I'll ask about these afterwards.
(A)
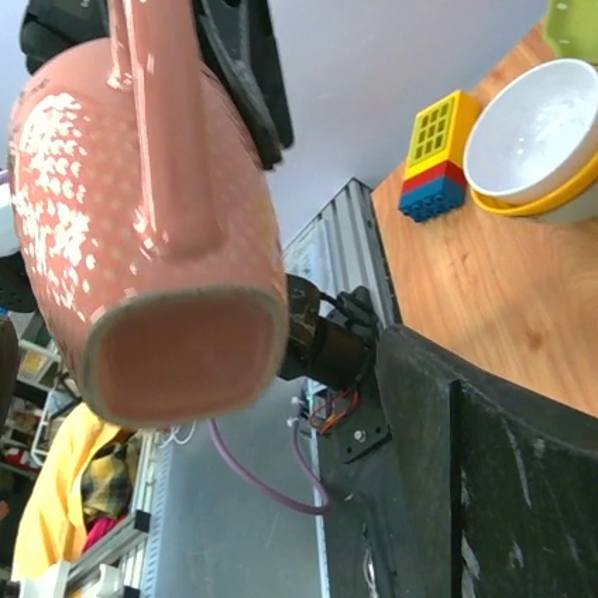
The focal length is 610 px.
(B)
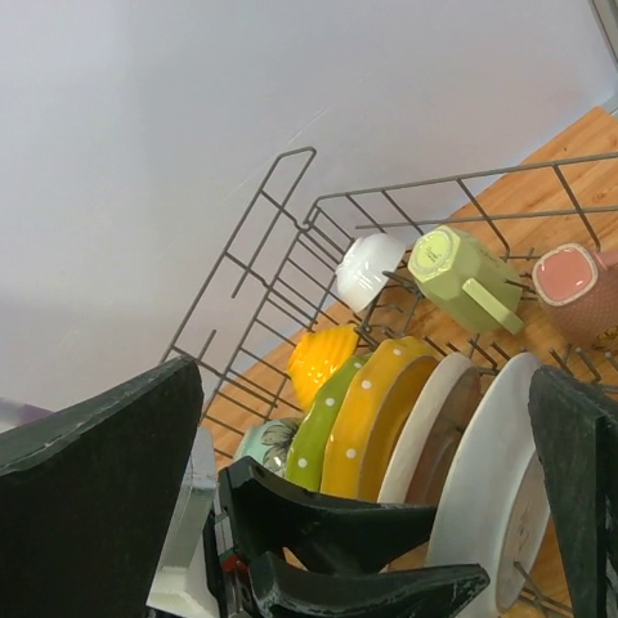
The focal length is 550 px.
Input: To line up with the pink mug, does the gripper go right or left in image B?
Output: right
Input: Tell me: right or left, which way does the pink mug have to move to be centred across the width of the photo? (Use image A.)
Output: right
